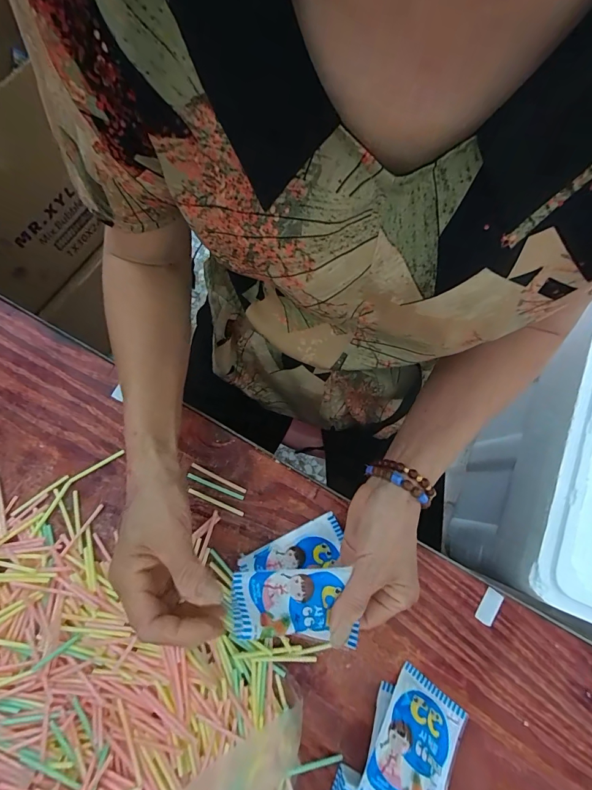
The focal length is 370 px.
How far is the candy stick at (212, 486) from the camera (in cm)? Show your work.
Edges: (187, 474), (244, 498)
Actual size ≈ 6.4 cm
Size in the image = √((244 - 187)² + (498 - 474)²) = 62 px
Depth = focal length × actual size / size in the image = 370 × 6.4 / 62 = 38.2 cm
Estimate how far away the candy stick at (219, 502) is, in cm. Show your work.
Edges: (188, 489), (243, 515)
Actual size ≈ 6.3 cm
Size in the image = √((243 - 188)² + (515 - 489)²) = 61 px
Depth = focal length × actual size / size in the image = 370 × 6.3 / 61 = 38.2 cm
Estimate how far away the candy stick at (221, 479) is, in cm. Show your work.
Edges: (191, 464), (246, 492)
Actual size ≈ 6.5 cm
Size in the image = √((246 - 191)² + (492 - 464)²) = 62 px
Depth = focal length × actual size / size in the image = 370 × 6.5 / 62 = 38.8 cm
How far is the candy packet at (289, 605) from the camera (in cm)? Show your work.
Edges: (230, 589), (343, 589)
Actual size ≈ 8.4 cm
Size in the image = 343 - 230 = 113 px
Depth = focal length × actual size / size in the image = 370 × 8.4 / 113 = 27.5 cm
